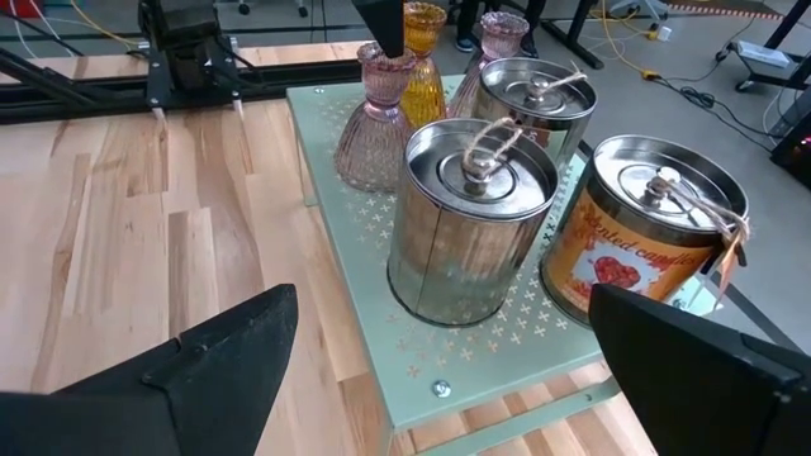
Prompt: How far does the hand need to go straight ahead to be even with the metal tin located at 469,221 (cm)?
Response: Approximately 7.2 centimetres

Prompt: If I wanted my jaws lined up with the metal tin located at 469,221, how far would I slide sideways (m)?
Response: Right 0.013 metres

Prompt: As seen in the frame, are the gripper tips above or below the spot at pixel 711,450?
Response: Above

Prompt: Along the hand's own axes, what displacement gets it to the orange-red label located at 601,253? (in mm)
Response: Right 87 millimetres, down 32 millimetres, forward 100 millimetres

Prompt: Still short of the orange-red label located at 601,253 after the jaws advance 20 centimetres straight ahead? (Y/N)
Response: N

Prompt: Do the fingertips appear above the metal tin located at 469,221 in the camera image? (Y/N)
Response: N

